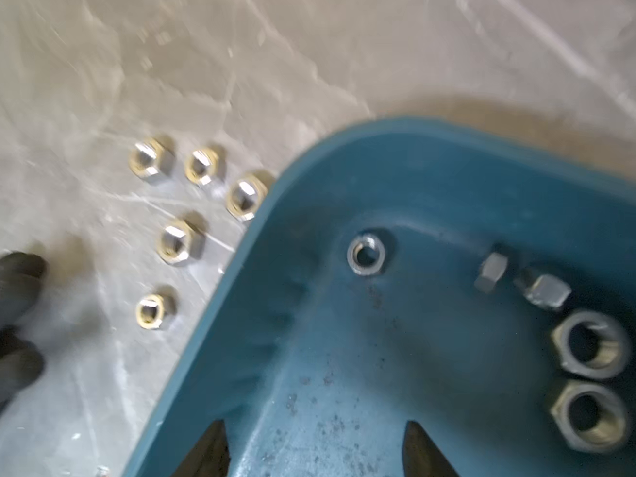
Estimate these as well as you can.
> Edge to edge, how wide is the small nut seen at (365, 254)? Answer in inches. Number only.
0.7
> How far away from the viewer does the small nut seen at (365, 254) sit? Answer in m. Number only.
0.166
